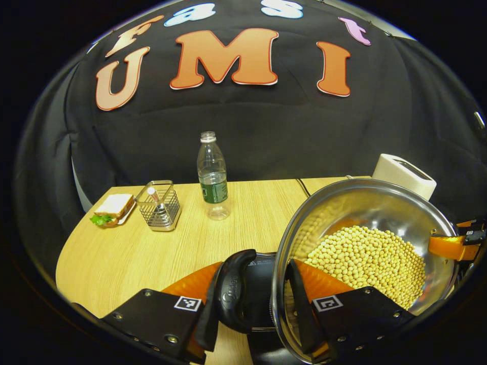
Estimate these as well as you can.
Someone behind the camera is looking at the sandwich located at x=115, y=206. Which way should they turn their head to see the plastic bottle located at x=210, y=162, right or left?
Right.
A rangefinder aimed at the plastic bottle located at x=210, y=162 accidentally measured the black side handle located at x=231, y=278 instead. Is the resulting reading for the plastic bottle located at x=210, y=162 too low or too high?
Too low.
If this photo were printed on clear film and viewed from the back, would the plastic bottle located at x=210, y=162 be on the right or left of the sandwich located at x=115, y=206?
Left.
